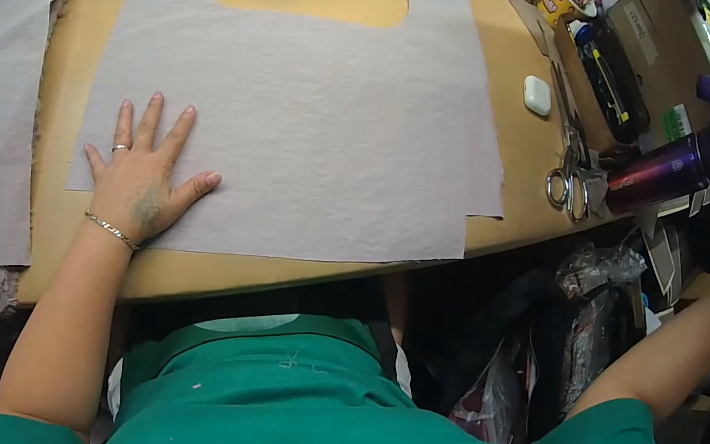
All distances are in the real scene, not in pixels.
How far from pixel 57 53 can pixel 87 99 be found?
89 mm

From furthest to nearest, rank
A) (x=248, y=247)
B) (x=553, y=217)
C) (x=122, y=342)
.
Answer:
(x=553, y=217), (x=122, y=342), (x=248, y=247)

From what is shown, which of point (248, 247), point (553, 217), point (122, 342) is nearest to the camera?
point (248, 247)

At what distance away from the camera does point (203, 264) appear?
1.014ft

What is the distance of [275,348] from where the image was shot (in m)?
0.31

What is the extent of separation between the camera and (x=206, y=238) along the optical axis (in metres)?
0.31

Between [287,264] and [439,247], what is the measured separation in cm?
15.7

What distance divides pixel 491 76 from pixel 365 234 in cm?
28.3

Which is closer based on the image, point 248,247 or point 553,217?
point 248,247

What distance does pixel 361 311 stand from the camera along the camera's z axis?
1.428 feet

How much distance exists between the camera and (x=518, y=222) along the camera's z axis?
0.40m

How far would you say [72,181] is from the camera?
0.918 feet

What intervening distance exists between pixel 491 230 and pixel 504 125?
13.7cm

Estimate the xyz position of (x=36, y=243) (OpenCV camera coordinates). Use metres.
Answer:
(-0.312, 0.027, 0.261)

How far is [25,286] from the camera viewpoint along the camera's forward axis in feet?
0.82

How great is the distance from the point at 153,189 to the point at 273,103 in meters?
0.15

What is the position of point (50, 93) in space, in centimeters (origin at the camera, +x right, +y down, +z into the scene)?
(-33.1, -13.9, 28.1)

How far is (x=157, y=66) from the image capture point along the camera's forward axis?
1.060 ft

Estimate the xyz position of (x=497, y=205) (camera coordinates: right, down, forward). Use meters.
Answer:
(0.165, -0.017, 0.400)

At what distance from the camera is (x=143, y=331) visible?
1.170ft

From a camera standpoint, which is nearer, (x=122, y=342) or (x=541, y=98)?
(x=122, y=342)

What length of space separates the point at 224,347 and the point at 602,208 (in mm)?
523
